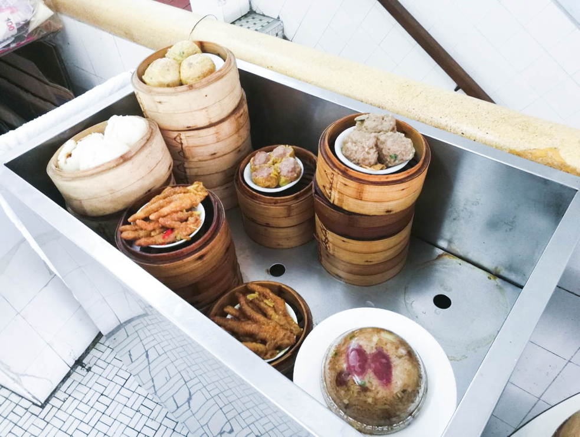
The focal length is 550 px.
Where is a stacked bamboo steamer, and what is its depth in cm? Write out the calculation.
Position in the image: (365, 211)
Opposite edges: (356, 284), (359, 114)
Size in pixels = √((359 - 356)² + (284 - 114)²) = 170 px
Physical size ≈ 23.7 cm
Depth = focal length × physical size / size in pixels = 550 × 23.7 / 170 = 76.7 cm
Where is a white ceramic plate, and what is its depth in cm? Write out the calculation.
Position in the image: (355, 166)
Opposite edges: (334, 143), (393, 172)
Size in pixels = √((393 - 334)² + (172 - 143)²) = 66 px
Physical size ≈ 8.9 cm
Depth = focal length × physical size / size in pixels = 550 × 8.9 / 66 = 74.2 cm
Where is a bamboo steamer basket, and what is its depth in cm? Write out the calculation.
Position in the image: (192, 258)
Opposite edges: (116, 232), (241, 277)
Size in pixels = √((241 - 116)² + (277 - 232)²) = 133 px
Physical size ≈ 18.6 cm
Depth = focal length × physical size / size in pixels = 550 × 18.6 / 133 = 76.9 cm
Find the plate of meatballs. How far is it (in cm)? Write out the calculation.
Position in the image: (374, 145)
Opposite edges: (334, 142), (414, 149)
Size in pixels = √((414 - 334)² + (149 - 142)²) = 80 px
Physical size ≈ 10.6 cm
Depth = focal length × physical size / size in pixels = 550 × 10.6 / 80 = 72.9 cm
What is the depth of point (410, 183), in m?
0.709
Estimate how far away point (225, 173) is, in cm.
92.9
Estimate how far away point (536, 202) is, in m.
0.725
